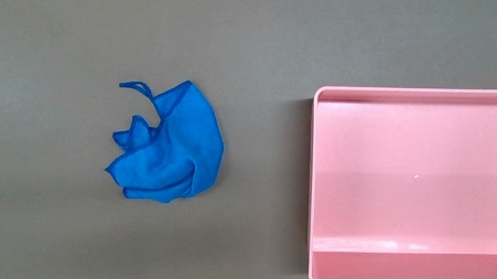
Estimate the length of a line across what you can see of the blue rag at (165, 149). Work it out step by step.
Actual span ≈ 15.5 cm
Edges: (159, 200), (173, 89)
Span in pixels = √((173 − 159)² + (200 − 89)²) = 112 px
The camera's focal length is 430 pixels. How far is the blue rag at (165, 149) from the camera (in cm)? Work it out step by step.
Depth = focal length × actual span ÷ span in pixels = 430 × 15.5 ÷ 112 = 59.5 cm
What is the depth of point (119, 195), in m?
0.617
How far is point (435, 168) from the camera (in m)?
0.598
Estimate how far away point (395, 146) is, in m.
0.594
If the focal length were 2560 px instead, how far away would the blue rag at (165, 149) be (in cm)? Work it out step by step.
Depth = focal length × actual span ÷ span in pixels = 2560 × 15.5 ÷ 112 = 354.3 cm
